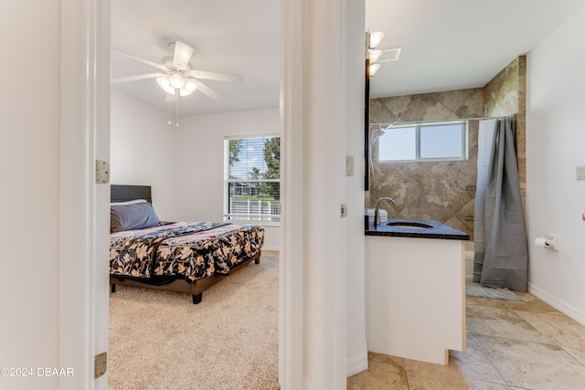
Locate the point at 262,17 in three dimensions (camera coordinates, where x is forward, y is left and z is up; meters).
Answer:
(2.08, 0.26, 1.52)

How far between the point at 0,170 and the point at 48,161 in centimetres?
16

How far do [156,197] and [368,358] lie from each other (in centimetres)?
428

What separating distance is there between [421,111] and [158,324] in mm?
4239

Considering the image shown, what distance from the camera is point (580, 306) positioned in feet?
6.40

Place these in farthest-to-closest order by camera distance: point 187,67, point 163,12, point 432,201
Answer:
point 432,201
point 187,67
point 163,12

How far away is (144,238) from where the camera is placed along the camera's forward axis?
7.95 feet

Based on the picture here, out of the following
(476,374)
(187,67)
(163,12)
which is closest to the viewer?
(476,374)

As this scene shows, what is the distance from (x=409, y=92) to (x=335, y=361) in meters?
3.84

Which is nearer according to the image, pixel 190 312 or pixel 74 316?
pixel 74 316

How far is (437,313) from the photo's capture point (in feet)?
4.79

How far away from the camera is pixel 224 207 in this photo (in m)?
4.73

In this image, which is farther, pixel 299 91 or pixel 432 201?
pixel 432 201

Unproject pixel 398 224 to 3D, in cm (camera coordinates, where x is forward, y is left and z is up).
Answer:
(200, -88, -24)

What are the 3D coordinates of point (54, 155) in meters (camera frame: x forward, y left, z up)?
(0.86, 0.85, 0.14)

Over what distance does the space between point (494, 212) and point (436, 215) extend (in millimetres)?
890

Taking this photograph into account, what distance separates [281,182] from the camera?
1.22 meters

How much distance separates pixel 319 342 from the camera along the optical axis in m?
1.11

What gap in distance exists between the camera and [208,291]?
8.32 ft

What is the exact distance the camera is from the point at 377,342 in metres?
1.55

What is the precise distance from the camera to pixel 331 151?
3.57ft

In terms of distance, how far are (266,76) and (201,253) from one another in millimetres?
2355

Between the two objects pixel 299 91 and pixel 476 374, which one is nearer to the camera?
pixel 299 91
